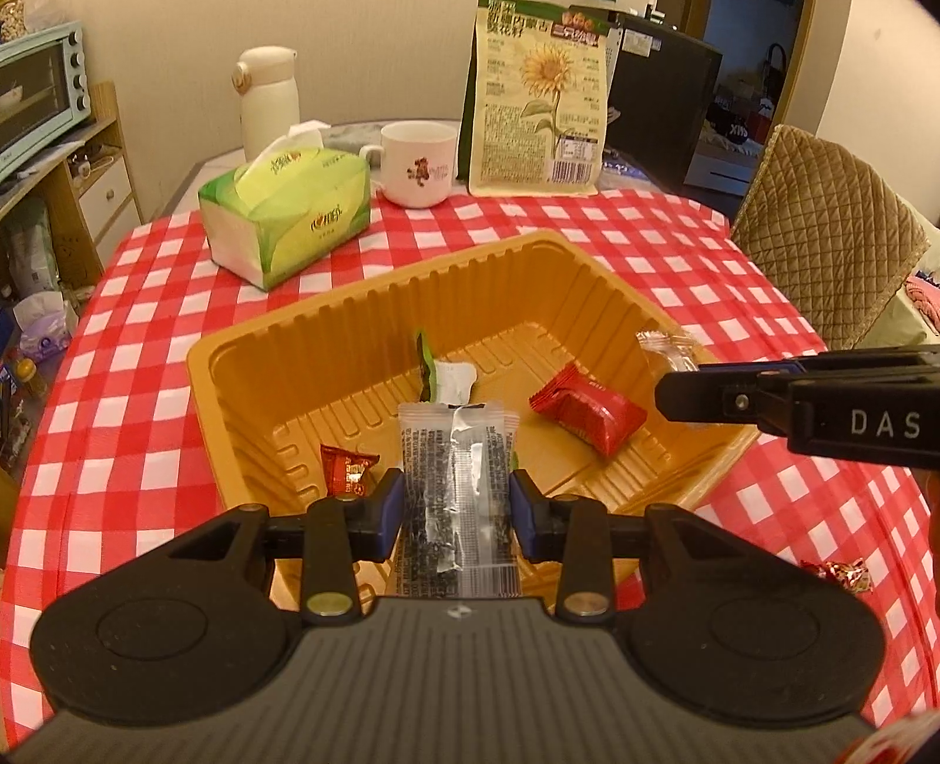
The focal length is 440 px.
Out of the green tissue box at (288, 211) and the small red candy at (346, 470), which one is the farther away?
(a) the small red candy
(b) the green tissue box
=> b
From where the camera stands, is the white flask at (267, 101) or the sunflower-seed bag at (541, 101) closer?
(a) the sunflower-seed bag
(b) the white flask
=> b
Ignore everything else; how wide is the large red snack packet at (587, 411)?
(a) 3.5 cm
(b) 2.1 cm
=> a
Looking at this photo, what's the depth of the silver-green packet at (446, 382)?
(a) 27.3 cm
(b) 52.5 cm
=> a
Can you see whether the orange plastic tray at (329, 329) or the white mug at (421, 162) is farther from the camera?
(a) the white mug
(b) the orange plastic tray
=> a
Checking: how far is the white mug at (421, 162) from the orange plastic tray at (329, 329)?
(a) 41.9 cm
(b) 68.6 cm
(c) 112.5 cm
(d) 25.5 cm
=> d
